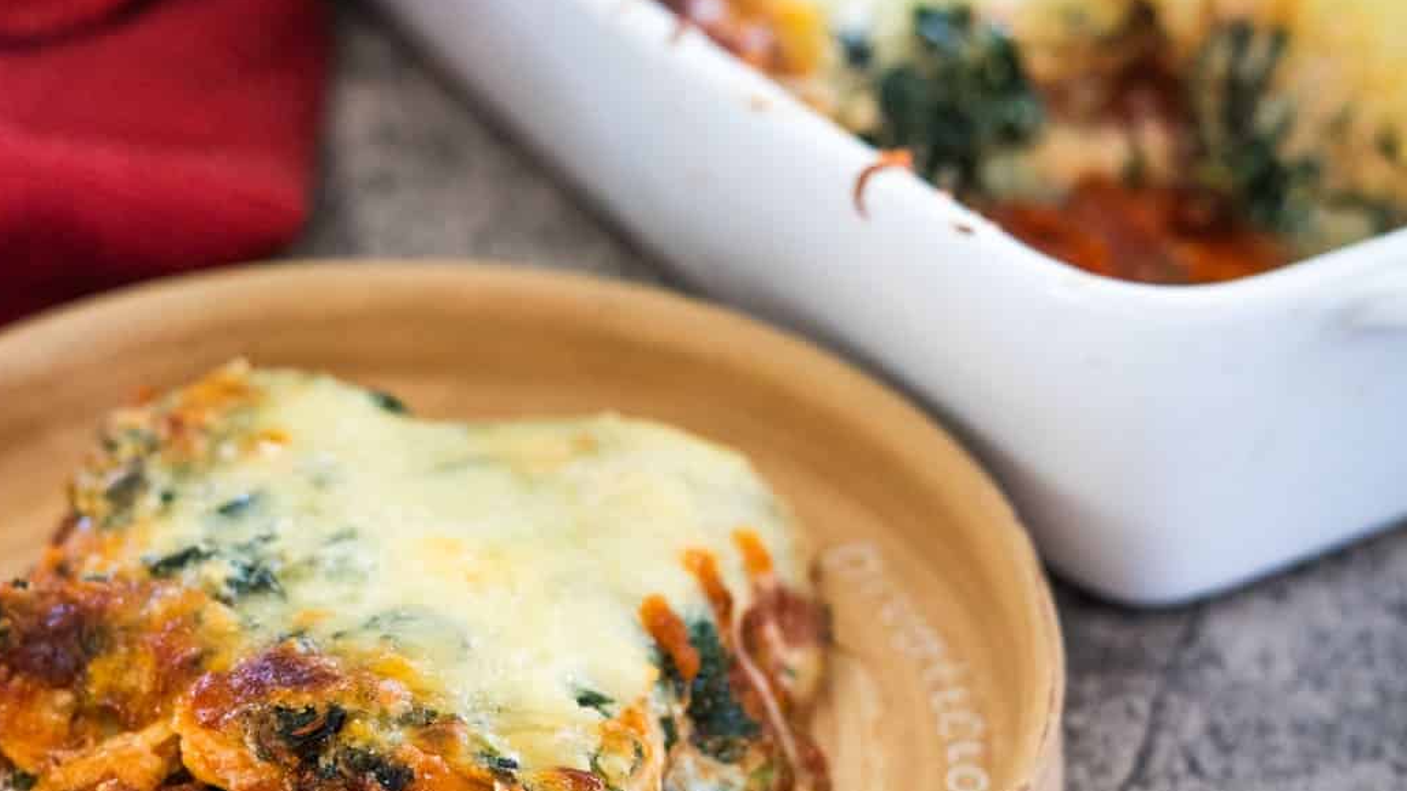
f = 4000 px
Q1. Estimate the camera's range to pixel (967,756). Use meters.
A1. Along the camera's viewing axis, pixel (967,756) is 0.517 m out.

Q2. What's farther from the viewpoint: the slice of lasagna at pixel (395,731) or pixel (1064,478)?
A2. Of the pair the slice of lasagna at pixel (395,731) and pixel (1064,478), the one farther out is pixel (1064,478).

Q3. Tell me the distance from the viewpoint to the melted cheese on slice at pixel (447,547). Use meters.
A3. The distance between the lens and the melted cheese on slice at pixel (447,547) is 0.496 m.

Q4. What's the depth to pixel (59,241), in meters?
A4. The range from the camera to pixel (59,241) is 0.595 m.

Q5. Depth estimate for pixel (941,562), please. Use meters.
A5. The camera is separated from pixel (941,562) by 0.546 m.

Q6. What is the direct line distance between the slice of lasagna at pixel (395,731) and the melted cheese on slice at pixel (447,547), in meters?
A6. The estimated distance from the melted cheese on slice at pixel (447,547) to the slice of lasagna at pixel (395,731) is 0.037 m.

